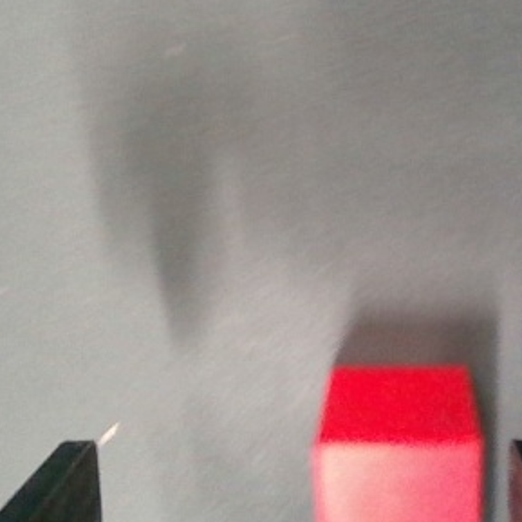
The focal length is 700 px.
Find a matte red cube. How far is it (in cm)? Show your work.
Location: (398, 452)
Edges: (315, 475), (481, 475)
Size in pixels = 481 - 315 = 166 px
Actual size ≈ 3.6 cm
Distance = focal length * actual size / size in pixels = 700 * 3.6 / 166 = 15.2 cm
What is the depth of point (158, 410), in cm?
19.1
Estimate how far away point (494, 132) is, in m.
0.161
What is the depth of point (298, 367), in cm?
18.3
